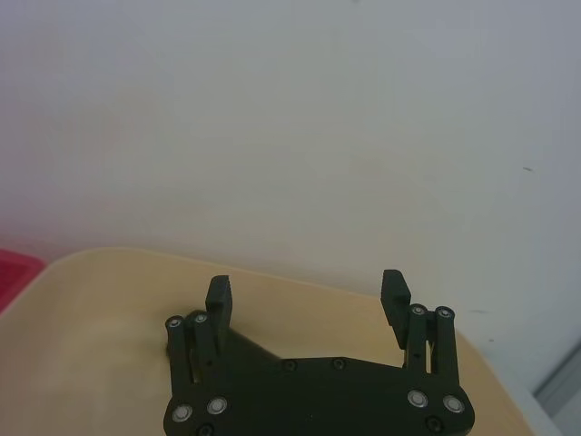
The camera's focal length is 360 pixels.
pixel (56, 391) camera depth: 24.7 centimetres
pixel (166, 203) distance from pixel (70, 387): 15.6 centimetres
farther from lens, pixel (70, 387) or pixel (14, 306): pixel (70, 387)
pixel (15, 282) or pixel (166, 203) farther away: pixel (166, 203)
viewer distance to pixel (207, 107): 28.0 centimetres
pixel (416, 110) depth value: 29.0 centimetres
